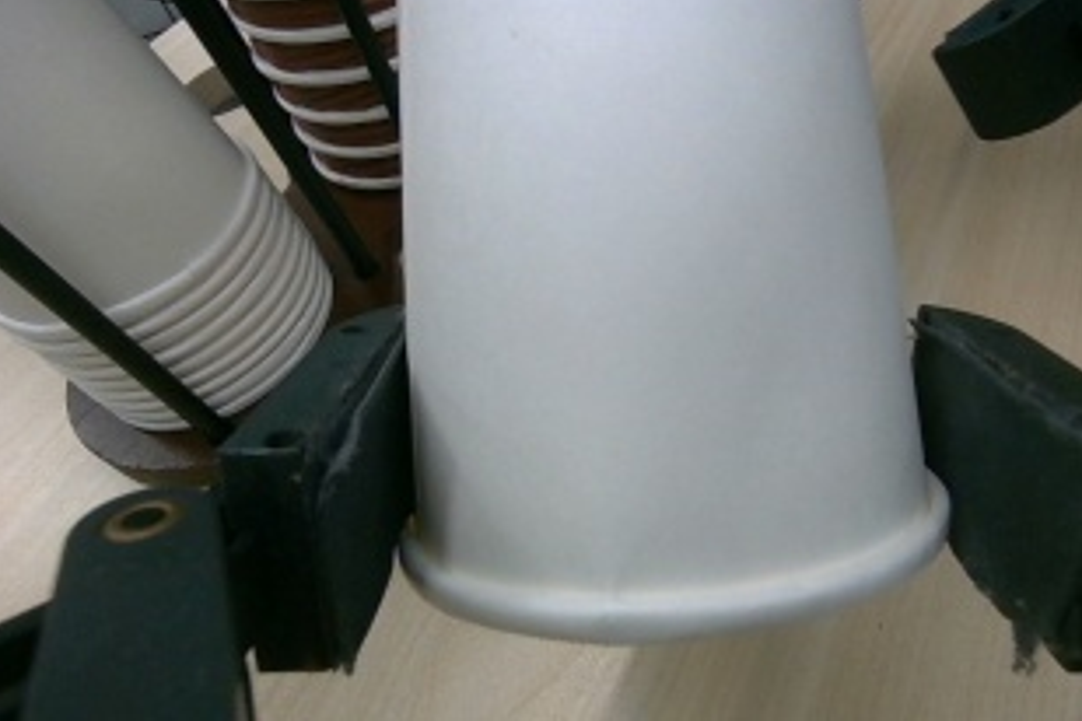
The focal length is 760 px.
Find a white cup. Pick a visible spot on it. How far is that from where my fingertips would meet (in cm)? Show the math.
Where the fingertips would meet: pixel (670, 352), depth ~ 11.4 cm
White cup: pixel (681, 488), depth ~ 6.9 cm
Forward = object depth - fingertip depth = 6.9 - 11.4 = -4.5 cm
Right of the fingertips ~ -0.3 cm
Down from the fingertips ~ 1.0 cm
Distance = sqrt(forward**2 + right**2 + down**2) = sqrt((-4.5)**2 + (-0.3)**2 + 1.0**2) = 4.6 cm
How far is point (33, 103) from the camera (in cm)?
14.9
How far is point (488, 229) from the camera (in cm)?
7.4
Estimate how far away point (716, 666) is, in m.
0.160
